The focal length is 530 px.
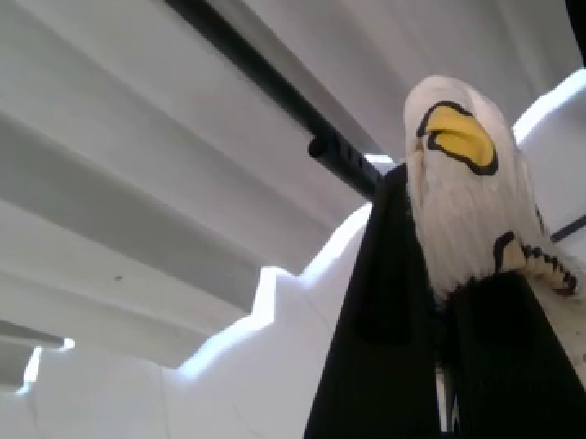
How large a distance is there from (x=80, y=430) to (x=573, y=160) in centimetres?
147.5

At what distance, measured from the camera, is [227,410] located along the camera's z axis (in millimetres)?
1347

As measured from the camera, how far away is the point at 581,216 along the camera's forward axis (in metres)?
1.030

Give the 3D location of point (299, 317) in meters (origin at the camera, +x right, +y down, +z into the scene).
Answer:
(0.022, 0.241, 1.328)

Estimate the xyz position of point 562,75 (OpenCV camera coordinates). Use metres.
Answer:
(0.628, -0.336, 1.141)

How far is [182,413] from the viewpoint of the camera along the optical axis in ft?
4.656

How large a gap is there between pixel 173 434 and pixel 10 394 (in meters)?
0.682

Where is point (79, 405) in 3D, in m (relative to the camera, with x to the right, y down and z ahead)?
(-0.591, 0.523, 1.622)

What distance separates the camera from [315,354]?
1.266 metres

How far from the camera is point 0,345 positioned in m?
1.629

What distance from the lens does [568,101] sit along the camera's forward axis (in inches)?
44.01

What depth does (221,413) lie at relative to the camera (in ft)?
4.443

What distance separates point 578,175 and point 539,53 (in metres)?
0.278

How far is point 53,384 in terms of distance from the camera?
5.618ft

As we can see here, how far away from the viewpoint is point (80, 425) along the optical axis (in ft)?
5.238

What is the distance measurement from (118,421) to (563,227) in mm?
1248
